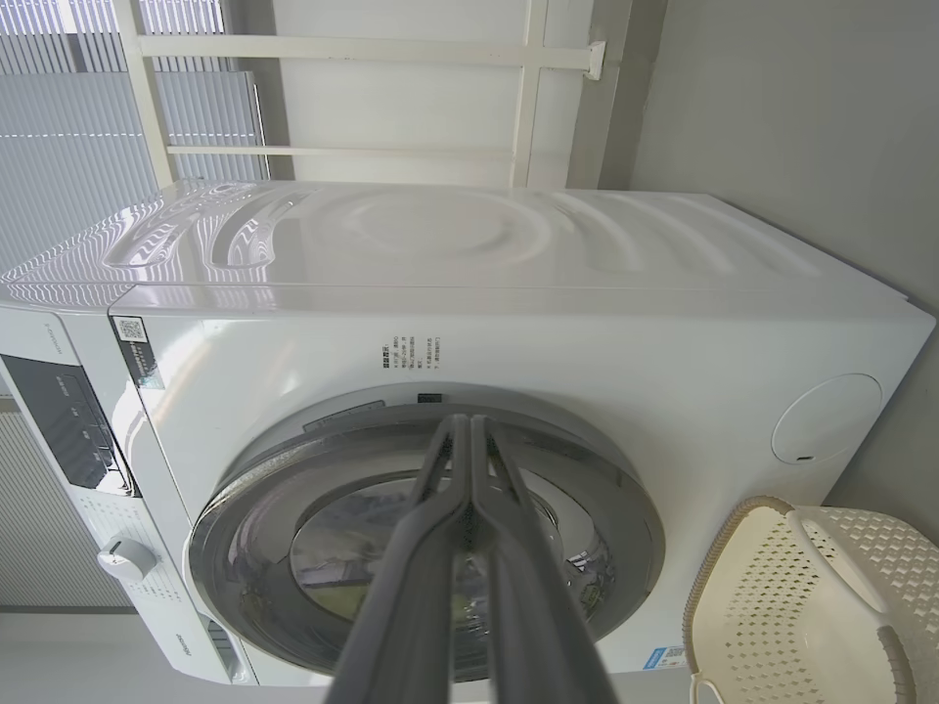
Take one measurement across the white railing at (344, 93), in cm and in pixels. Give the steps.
Real span ≈ 74.6 cm
Edges: (134, 93), (537, 93)
Span in the image = 537 − 134 = 403 px
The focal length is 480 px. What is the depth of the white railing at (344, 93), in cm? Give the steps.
Distance = focal length × real span ÷ span in the image = 480 × 74.6 ÷ 403 = 88.9 cm
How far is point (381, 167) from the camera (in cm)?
102.8
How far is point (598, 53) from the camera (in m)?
0.878
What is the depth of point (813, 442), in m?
0.436
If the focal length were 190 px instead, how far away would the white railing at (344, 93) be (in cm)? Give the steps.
Distance = focal length × real span ÷ span in the image = 190 × 74.6 ÷ 403 = 35.2 cm
